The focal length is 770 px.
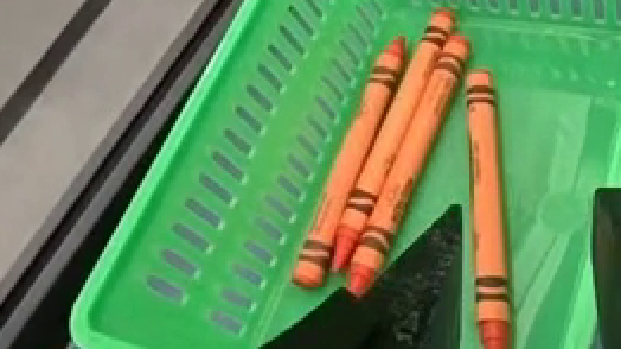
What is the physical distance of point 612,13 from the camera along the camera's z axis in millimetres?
219

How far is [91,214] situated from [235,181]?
0.204 ft

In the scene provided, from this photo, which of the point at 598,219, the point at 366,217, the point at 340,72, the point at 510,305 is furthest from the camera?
the point at 340,72

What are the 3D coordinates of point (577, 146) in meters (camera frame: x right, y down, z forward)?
(0.077, -0.008, 0.214)

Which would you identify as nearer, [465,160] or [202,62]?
[465,160]

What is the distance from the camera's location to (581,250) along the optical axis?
200mm

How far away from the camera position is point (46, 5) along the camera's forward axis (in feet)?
5.730

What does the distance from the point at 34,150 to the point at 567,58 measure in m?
1.429

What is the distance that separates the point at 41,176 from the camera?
1.492 meters

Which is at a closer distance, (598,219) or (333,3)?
(598,219)

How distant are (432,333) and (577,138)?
160mm

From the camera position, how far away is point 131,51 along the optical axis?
1568 mm

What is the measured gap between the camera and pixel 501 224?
0.677 feet

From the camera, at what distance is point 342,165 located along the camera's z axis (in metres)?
0.232

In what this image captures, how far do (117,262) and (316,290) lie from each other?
0.060 meters

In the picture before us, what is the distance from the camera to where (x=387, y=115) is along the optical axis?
9.30 inches

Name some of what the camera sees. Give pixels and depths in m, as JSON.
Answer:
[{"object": "green tray", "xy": [266, 207], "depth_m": 0.225}]

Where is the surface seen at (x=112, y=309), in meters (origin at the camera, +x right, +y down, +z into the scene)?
(-0.044, 0.030, 0.190)
